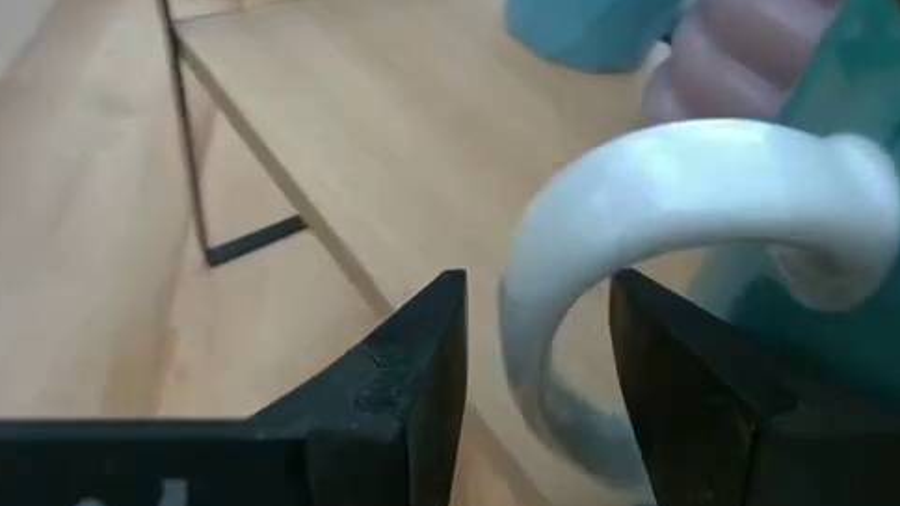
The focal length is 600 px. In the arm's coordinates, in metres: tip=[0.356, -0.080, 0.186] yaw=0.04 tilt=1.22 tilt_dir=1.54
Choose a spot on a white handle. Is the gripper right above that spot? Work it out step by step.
White handle: at (713, 181)
Spot straight below the gripper: (489, 427)
Error right in the image ≈ 0.006 m
Error up in the image ≈ -0.020 m (measured in the arm's xy plane; from this camera angle, the point appears above the landing spot)
Image right, in the arm's axes = (cos(yaw), sin(yaw)) = (cos(0.04), sin(0.04)) = (0.999, 0.040)
Image up, in the arm's axes = (-sin(yaw), cos(yaw)) = (-0.040, 0.999)
Move = error right · image right + error up · image up = 0.006 · (0.999, 0.040) + (-0.020) · (-0.040, 0.999) = (0.007, -0.020) m
New position = tip + move = (0.356, -0.080) + (0.007, -0.020) = (0.363, -0.100) m
Distance to move = √(0.007² + (-0.020)²) = 0.021 m
Lined up (within 0.02 m)? 0.021 ≥ 0.02, so no
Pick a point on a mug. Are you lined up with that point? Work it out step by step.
Mug: at (891, 209)
Spot straight below the gripper: (489, 427)
Error right in the image ≈ 0.025 m
Error up in the image ≈ -0.023 m (measured in the arm's xy plane; from this camera angle, the point appears above the landing spot)
Image right, in the arm's axes = (cos(yaw), sin(yaw)) = (cos(0.04), sin(0.04)) = (0.999, 0.040)
Image up, in the arm's axes = (-sin(yaw), cos(yaw)) = (-0.040, 0.999)
Move = error right · image right + error up · image up = 0.025 · (0.999, 0.040) + (-0.023) · (-0.040, 0.999) = (0.026, -0.022) m
New position = tip + move = (0.356, -0.080) + (0.026, -0.022) = (0.382, -0.102) m
Distance to move = √(0.026² + (-0.022)²) = 0.034 m
Lined up (within 0.02 m)? 0.034 ≥ 0.02, so no
